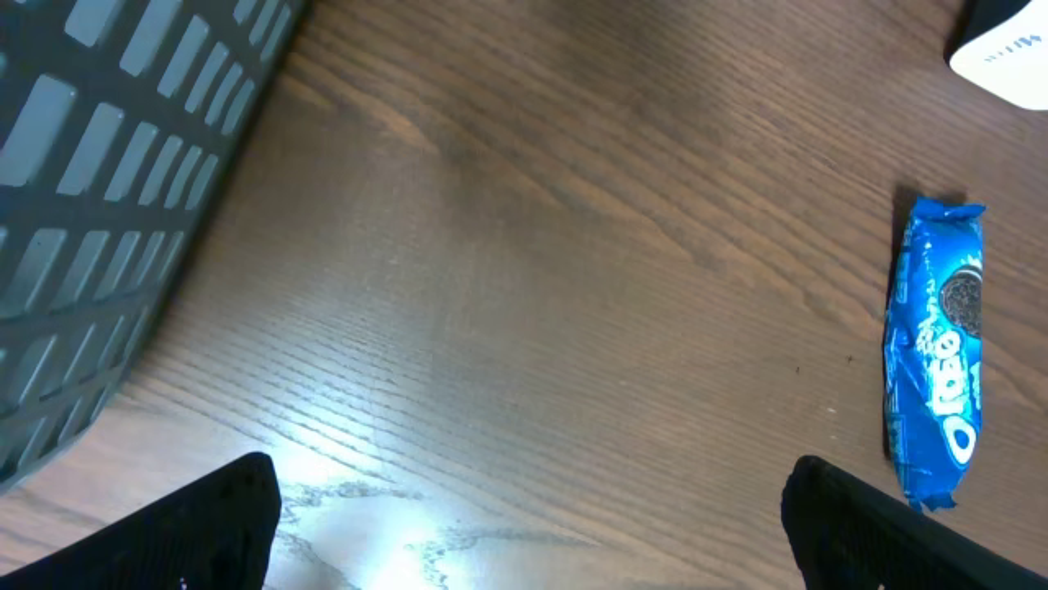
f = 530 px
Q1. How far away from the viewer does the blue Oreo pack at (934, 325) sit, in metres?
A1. 0.329 m

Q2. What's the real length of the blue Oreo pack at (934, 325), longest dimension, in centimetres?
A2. 20.1 cm

